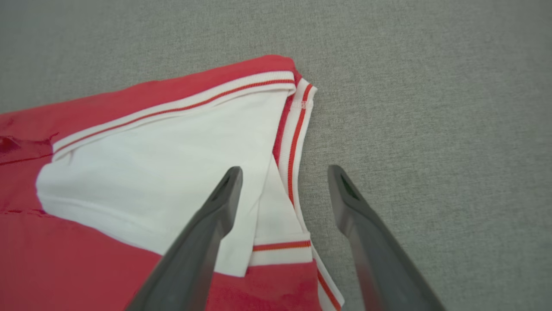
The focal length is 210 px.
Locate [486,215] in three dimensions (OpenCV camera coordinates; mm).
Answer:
(138, 40, 133)

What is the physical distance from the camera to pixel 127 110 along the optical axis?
0.523 ft

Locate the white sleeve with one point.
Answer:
(151, 163)

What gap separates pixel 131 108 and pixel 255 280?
0.494ft

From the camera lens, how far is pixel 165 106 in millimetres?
154

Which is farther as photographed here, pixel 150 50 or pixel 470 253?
pixel 150 50

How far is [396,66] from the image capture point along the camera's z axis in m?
0.16

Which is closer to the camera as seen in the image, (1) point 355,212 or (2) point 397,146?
(1) point 355,212

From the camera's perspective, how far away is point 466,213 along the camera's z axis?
135mm

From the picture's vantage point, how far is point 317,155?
151mm

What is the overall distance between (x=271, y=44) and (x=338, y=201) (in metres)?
0.15

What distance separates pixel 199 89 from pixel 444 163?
180mm

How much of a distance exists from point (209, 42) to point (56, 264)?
0.21 metres

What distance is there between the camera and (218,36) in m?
0.19

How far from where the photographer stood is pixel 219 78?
15.5cm

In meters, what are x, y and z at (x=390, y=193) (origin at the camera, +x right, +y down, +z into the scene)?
(0.077, 0.026, 0.142)

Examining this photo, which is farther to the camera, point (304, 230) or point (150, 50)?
point (150, 50)

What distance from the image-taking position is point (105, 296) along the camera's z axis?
0.14 m
